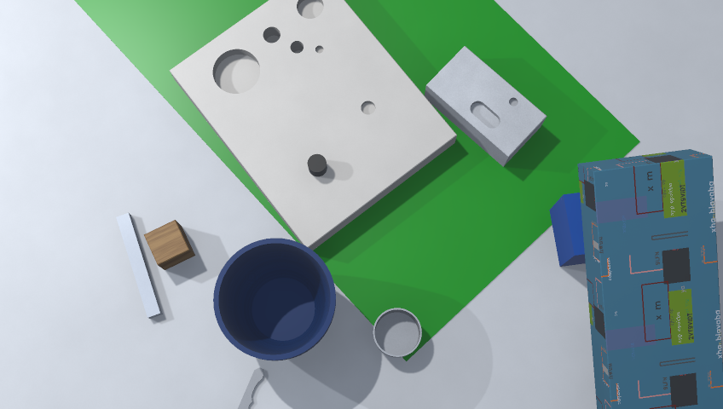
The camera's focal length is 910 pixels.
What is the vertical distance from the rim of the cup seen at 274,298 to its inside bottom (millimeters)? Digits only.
60
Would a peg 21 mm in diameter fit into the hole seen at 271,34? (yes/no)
no
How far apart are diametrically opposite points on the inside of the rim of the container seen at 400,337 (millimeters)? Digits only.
30
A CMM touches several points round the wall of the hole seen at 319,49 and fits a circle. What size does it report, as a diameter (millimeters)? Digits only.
6
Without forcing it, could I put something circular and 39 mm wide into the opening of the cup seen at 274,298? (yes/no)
yes
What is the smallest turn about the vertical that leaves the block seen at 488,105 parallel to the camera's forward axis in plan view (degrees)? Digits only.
45
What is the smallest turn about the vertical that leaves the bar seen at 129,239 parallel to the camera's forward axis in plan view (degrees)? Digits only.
18
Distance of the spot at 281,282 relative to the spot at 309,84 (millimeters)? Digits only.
140
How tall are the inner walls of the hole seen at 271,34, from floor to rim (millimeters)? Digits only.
15
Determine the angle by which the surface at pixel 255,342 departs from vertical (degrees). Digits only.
16
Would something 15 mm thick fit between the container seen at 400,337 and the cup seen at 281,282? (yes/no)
yes
